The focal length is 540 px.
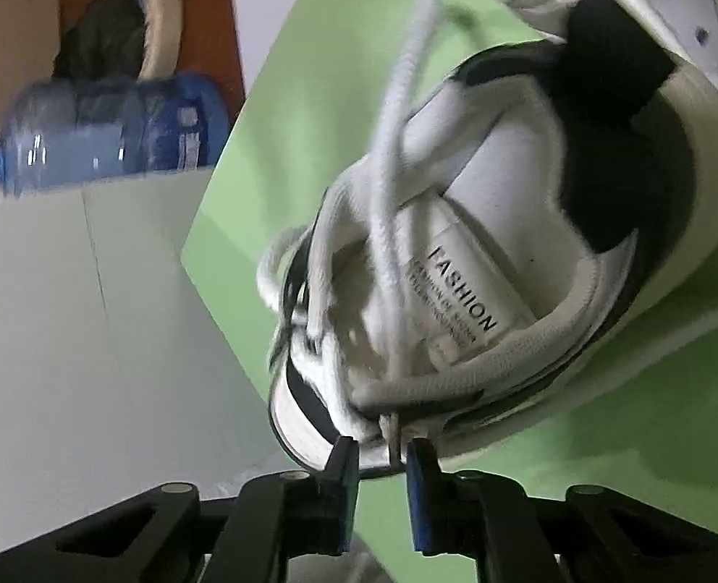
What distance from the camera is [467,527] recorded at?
9.6cm

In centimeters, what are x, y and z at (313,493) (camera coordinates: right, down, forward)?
(-1.0, 4.1, 10.4)

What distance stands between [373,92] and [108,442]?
0.322 meters

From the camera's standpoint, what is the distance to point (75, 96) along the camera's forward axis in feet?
2.427

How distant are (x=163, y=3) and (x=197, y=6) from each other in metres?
0.083

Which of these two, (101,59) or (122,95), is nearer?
(122,95)

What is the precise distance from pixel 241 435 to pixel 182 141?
0.561 meters

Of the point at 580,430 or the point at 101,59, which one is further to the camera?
the point at 101,59

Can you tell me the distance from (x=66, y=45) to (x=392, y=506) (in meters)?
1.373

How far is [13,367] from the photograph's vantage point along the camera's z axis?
32.8cm

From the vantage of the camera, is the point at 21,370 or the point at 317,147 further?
the point at 21,370

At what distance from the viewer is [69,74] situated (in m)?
1.115

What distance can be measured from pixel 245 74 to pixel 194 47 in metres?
0.207

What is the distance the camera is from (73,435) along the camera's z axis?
359 mm

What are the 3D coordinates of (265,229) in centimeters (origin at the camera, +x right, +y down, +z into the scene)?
(-6.0, -4.0, 33.9)

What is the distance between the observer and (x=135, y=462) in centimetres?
39.5

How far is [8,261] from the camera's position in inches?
12.96

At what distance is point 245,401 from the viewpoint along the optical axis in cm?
47.5

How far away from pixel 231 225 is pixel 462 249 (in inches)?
9.17

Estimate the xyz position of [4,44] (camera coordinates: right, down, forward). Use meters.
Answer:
(-1.151, -0.816, 1.329)

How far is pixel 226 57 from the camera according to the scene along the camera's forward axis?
0.878 m

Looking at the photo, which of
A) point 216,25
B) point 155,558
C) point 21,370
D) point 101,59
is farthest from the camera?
point 101,59

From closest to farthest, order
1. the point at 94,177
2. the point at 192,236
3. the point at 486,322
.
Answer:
the point at 486,322 → the point at 192,236 → the point at 94,177
